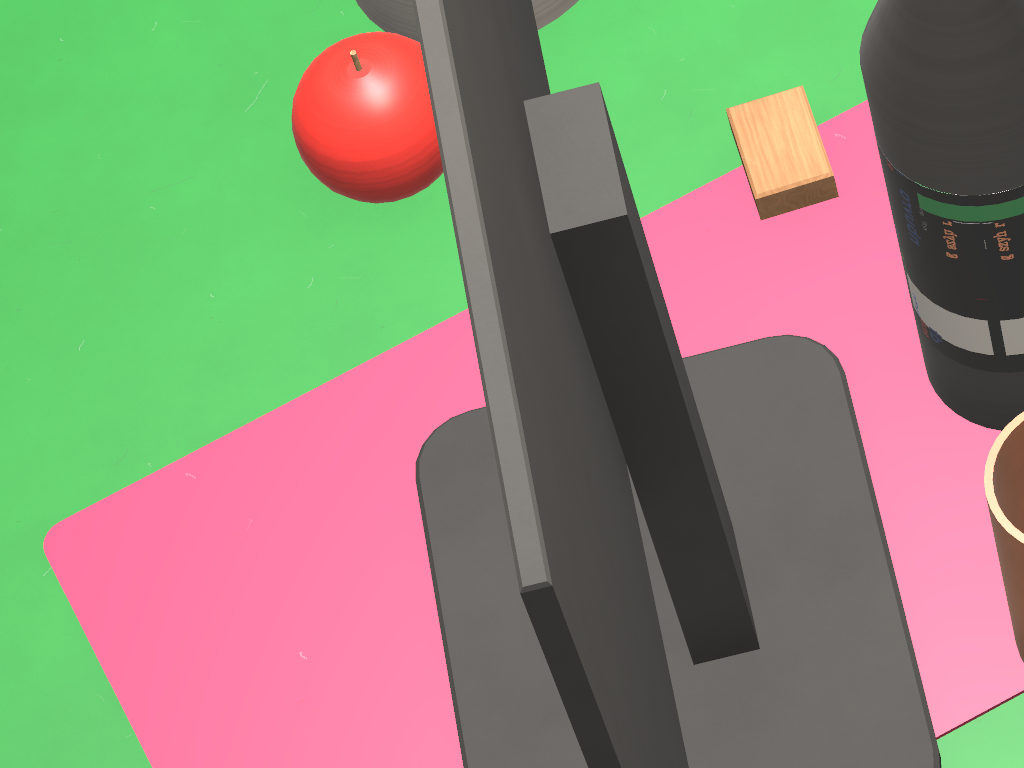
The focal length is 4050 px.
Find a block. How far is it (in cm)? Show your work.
Pixel: (782, 152)
Edge pixels: (743, 165), (821, 140)
Span in the image = sqrt((821 - 743)^2 + (165 - 140)^2) = 82 px
Actual span: about 3.2 cm
Distance = focal length * actual span / span in the image = 4050 * 3.2 / 82 = 158.0 cm
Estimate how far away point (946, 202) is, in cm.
141.2
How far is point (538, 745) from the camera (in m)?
1.480
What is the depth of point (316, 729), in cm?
151.5
